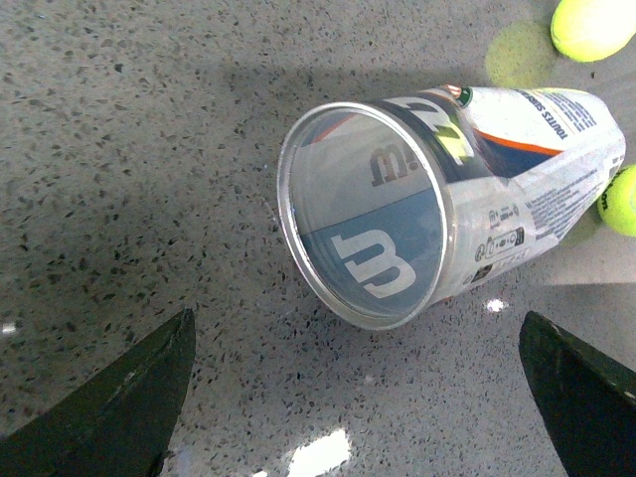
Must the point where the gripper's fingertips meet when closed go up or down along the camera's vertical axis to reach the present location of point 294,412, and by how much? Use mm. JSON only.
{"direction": "down", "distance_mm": 44}

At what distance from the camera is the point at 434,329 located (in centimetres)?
21.1

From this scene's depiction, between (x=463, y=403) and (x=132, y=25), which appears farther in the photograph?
(x=463, y=403)

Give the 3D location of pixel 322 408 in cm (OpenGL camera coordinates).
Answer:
(0.2, -6.8, -16.2)

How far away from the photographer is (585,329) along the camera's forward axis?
332 mm

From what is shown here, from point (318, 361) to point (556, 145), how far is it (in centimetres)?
13.6

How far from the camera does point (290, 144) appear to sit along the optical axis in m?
0.156

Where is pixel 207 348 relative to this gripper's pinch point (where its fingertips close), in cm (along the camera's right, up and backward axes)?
(-4.7, -1.4, -3.5)

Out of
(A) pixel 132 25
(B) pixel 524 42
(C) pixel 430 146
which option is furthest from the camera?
(B) pixel 524 42

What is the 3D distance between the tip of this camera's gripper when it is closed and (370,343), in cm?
8.5

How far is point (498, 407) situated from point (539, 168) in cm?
15.5

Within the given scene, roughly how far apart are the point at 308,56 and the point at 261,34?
0.024 metres

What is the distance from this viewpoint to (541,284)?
0.958ft

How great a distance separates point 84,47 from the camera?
12.5 centimetres

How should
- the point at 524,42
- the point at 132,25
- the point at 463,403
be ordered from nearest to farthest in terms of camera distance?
the point at 132,25
the point at 463,403
the point at 524,42

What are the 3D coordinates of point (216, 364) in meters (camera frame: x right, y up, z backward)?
(-0.035, -0.042, -0.138)

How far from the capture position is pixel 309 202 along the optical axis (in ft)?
0.543

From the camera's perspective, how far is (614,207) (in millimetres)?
363

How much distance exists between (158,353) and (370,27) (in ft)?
0.655

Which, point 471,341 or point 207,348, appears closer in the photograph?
point 207,348

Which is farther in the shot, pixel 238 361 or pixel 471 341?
pixel 471 341

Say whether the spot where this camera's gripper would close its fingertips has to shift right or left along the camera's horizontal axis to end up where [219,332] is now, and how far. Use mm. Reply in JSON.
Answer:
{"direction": "left", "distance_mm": 44}

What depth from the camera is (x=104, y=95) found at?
0.126 metres

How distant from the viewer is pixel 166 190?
134 millimetres

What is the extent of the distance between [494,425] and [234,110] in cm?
22.5

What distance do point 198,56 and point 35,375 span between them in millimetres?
119

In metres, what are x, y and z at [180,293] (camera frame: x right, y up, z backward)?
(-0.046, -0.017, -0.133)
